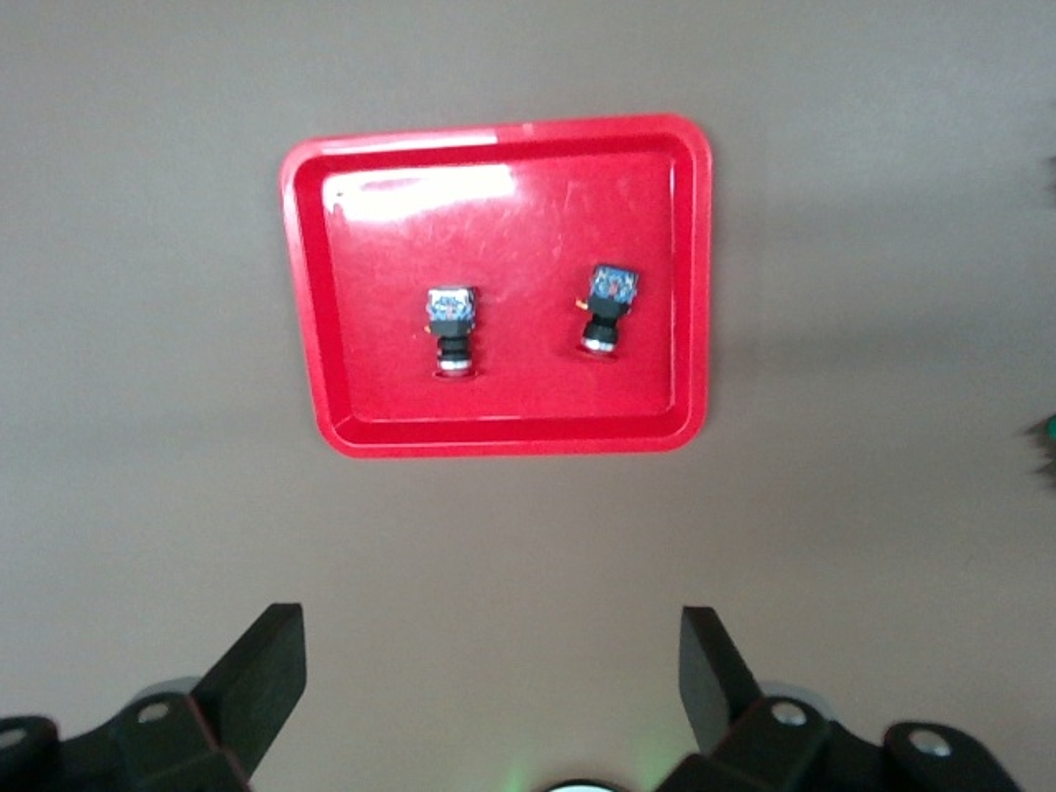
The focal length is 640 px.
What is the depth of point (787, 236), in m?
0.511
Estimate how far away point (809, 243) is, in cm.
51.1
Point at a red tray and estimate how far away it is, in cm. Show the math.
Position in the image: (507, 210)
Opposite edges: (297, 299), (706, 280)
Span in pixels = sqrt((706 - 297)^2 + (299 - 280)^2) = 409 px
Real span ≈ 33.0 cm
Distance from the camera = focal length * real span / span in pixels = 640 * 33.0 / 409 = 51.6 cm
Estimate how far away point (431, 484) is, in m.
0.599
